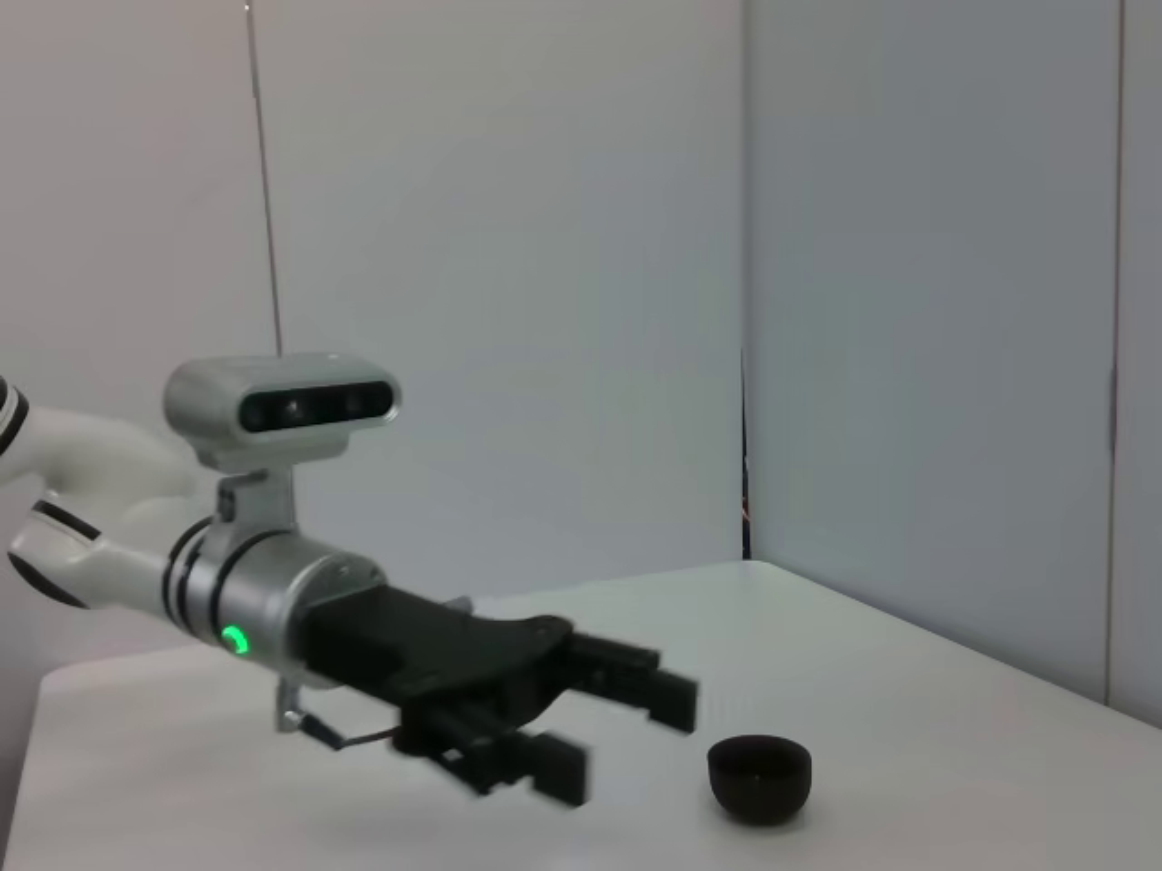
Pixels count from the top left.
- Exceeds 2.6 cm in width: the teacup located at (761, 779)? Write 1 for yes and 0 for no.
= 1
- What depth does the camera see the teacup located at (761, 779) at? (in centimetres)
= 51.0
